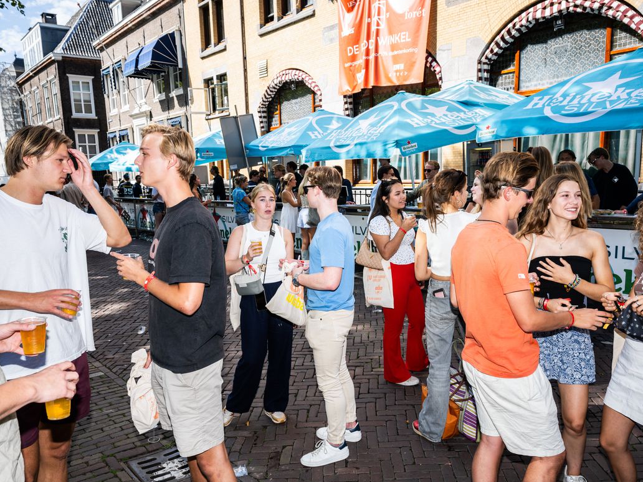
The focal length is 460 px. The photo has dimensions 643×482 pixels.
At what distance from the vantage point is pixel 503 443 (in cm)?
240

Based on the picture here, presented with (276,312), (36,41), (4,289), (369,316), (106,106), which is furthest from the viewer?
(36,41)

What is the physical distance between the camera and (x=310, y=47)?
1524 cm

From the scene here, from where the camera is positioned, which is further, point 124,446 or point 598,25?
point 598,25

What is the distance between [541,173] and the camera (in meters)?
4.39

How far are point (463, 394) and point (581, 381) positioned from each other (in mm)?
965

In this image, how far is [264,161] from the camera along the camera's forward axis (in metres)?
16.9

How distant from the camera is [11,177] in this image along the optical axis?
2.65 meters

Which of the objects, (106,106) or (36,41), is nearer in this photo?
(106,106)

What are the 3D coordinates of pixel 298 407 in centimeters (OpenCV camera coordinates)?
(-21, 157, 428)

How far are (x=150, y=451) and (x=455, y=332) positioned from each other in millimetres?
2858

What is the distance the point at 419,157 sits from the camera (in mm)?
13443

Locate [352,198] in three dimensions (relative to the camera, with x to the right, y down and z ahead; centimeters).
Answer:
(82, -109, 1181)

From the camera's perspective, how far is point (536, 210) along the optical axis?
3.04 m

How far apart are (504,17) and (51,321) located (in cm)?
1122

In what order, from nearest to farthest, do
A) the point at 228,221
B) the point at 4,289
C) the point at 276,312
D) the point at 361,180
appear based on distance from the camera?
the point at 4,289 → the point at 276,312 → the point at 228,221 → the point at 361,180

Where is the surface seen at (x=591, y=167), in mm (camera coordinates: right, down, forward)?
(5704, -1557, 9549)

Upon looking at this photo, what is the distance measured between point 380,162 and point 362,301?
20.0 ft

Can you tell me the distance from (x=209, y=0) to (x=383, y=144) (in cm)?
1603

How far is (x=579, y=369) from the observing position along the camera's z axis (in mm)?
2671

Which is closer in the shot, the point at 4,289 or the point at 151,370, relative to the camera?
the point at 4,289

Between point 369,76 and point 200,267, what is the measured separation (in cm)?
1180

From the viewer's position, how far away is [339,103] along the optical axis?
14.5 metres
